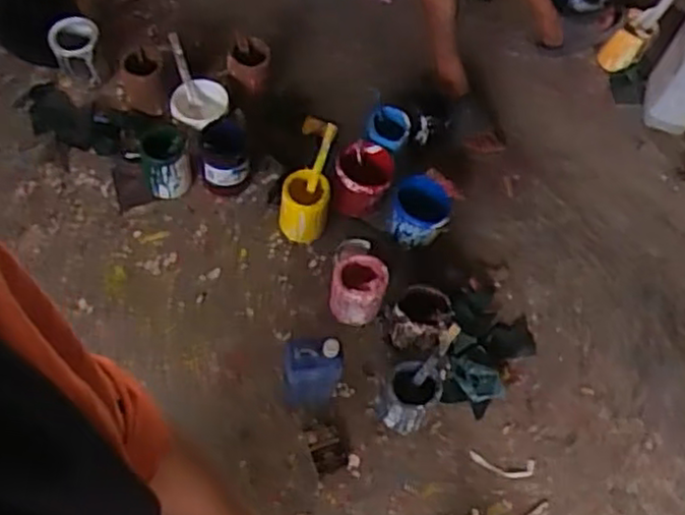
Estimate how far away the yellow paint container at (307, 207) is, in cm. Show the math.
Edge pixels: (308, 168), (297, 243)
Real span ≈ 16.0 cm
Apparent span = √((308 − 297)² + (243 − 168)²) = 76 px
Focal length ≈ 720 px
Depth = focal length × real span ÷ apparent span = 720 × 16.0 ÷ 76 = 151.6 cm
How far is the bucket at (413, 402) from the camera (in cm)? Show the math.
Edge pixels: (435, 369), (392, 430)
Real span ≈ 14.0 cm
Apparent span = √((435 − 392)² + (430 − 369)²) = 75 px
Depth = focal length × real span ÷ apparent span = 720 × 14.0 ÷ 75 = 134.4 cm
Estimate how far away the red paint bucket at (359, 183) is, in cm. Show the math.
Edge pixels: (361, 139), (361, 217)
Real span ≈ 17.1 cm
Apparent span = 217 − 139 = 78 px
Depth = focal length × real span ÷ apparent span = 720 × 17.1 ÷ 78 = 157.8 cm
